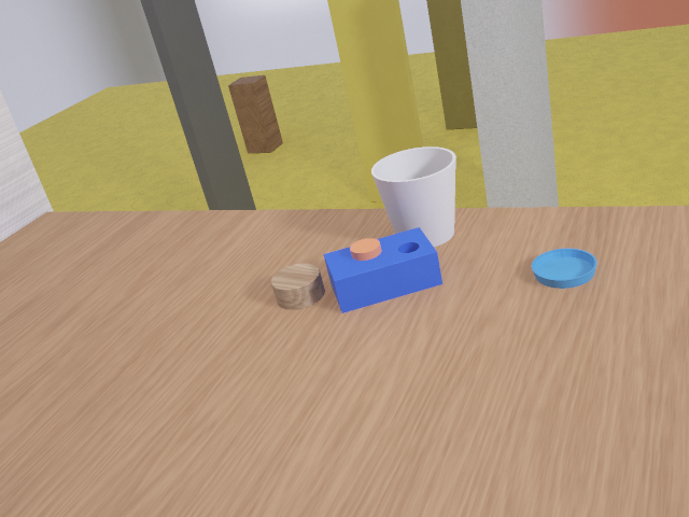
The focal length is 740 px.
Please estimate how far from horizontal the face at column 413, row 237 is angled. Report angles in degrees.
1 degree
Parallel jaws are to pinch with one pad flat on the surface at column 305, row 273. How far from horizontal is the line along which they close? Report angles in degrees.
90 degrees
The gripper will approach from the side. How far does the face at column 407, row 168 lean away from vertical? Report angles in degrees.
9 degrees
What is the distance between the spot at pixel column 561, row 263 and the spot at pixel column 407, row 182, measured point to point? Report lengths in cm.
16.0 cm
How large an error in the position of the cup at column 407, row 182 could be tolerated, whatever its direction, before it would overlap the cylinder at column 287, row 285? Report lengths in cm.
9.4 cm
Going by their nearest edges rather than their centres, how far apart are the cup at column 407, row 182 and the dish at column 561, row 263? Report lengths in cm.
10.6 cm
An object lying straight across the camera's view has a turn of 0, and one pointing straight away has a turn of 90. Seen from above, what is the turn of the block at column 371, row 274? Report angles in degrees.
11 degrees
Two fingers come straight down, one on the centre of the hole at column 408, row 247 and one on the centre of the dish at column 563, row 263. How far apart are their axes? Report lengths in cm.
13.7 cm
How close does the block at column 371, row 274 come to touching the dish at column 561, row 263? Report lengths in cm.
8.1 cm
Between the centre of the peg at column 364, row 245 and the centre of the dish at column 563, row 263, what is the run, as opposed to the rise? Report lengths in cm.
17.6 cm
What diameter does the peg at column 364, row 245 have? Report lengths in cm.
2.8 cm
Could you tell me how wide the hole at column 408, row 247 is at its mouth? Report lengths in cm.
2.0 cm
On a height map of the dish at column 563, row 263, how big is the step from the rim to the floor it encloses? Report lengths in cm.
0.7 cm
